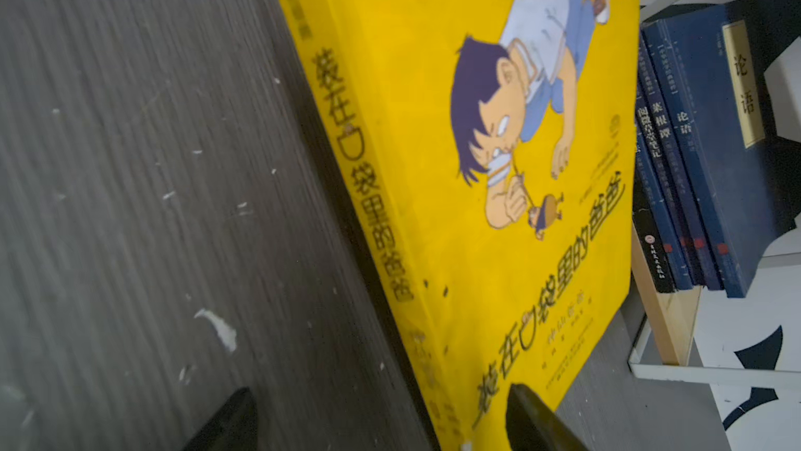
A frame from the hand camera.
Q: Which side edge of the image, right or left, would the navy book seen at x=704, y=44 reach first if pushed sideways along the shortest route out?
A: Right
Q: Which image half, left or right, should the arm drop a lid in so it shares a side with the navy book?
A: Right
